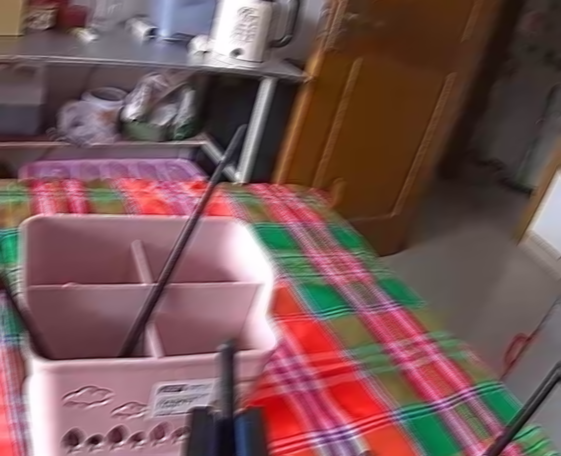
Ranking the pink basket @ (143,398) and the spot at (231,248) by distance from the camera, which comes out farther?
spot at (231,248)

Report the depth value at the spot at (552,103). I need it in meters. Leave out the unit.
3.687

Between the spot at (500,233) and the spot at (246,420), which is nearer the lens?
spot at (246,420)

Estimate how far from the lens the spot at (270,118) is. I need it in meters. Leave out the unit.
1.481

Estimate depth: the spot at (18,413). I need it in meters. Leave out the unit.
0.317

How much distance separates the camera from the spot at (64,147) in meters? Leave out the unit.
1.435

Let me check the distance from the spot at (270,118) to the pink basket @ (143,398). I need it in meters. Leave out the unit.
1.270

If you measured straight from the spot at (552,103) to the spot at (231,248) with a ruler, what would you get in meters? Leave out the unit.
4.117

